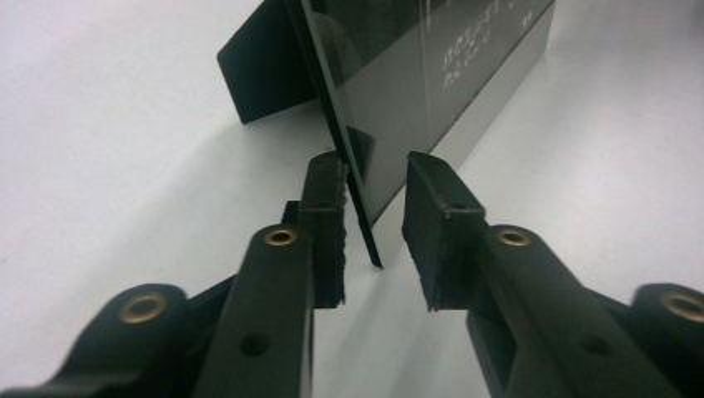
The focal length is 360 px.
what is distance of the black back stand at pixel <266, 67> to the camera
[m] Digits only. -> 0.160
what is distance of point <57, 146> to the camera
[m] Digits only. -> 0.169
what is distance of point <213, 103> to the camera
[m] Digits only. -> 0.183
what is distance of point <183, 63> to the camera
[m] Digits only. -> 0.200
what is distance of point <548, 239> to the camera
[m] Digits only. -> 0.141
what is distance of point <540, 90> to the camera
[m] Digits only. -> 0.185
